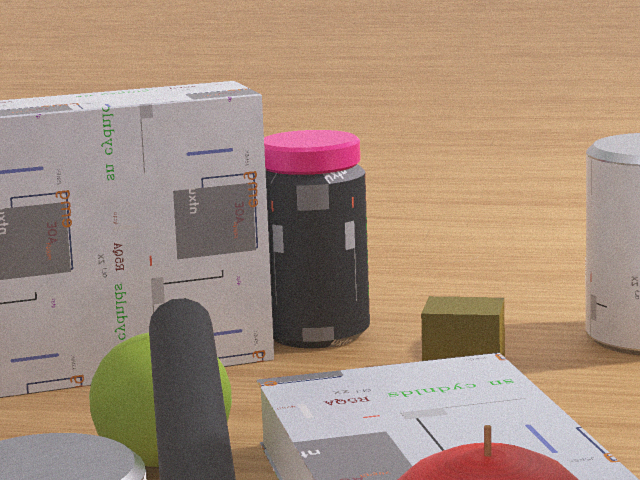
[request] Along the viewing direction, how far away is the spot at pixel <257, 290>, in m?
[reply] approximately 0.863 m
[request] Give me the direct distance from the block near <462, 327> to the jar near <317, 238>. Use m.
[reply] approximately 0.101 m
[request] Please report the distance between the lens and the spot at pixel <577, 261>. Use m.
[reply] approximately 1.052 m
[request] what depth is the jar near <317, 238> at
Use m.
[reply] approximately 0.872 m
